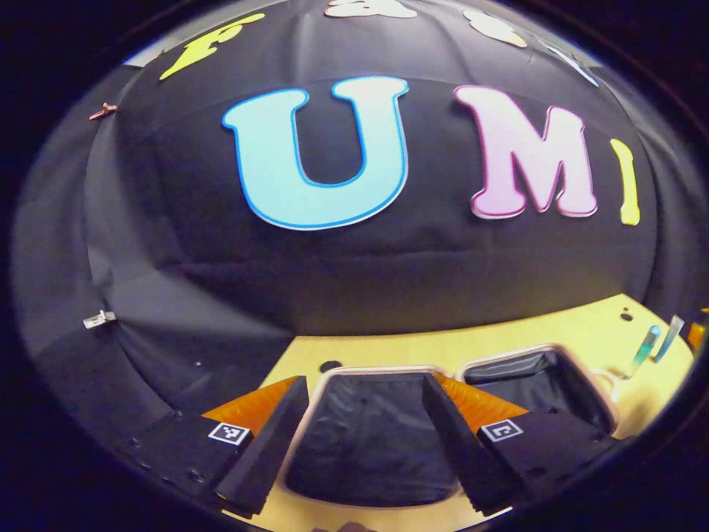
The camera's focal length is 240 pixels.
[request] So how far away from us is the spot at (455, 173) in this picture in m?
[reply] 0.346 meters
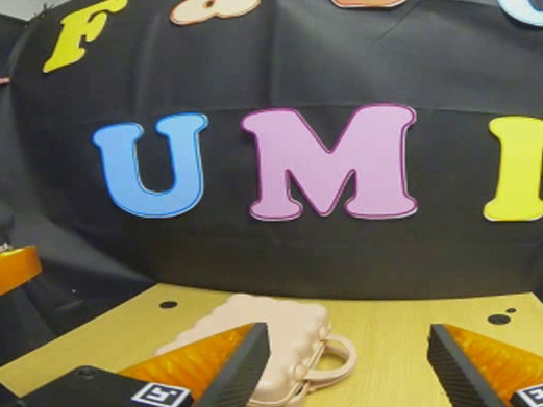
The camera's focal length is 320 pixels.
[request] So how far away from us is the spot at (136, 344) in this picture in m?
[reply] 0.608 meters
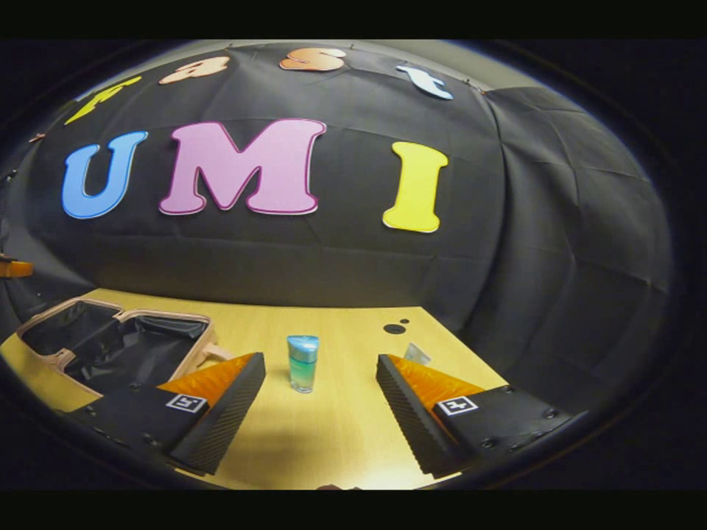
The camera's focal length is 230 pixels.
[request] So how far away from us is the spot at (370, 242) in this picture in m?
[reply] 0.549 meters
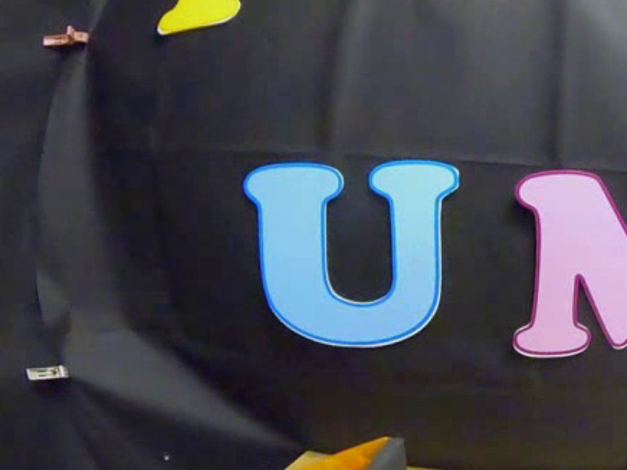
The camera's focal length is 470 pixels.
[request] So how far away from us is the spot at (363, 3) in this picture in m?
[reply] 0.670 meters
